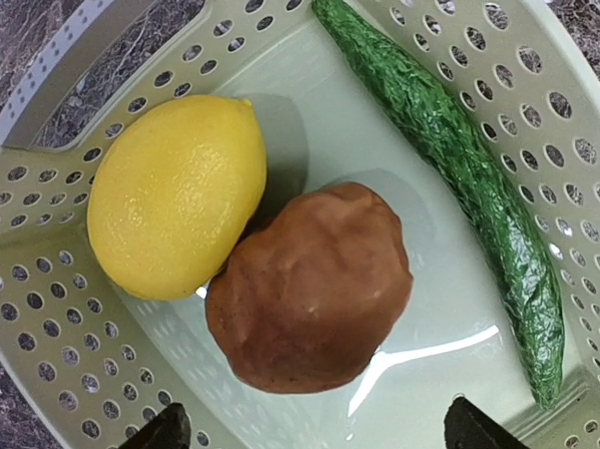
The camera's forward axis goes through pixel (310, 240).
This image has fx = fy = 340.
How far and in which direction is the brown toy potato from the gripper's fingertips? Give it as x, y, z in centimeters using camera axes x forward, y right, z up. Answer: (0.6, -0.2, 3.9)
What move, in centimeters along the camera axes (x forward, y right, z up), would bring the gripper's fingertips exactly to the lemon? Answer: (1.1, -4.5, 7.2)
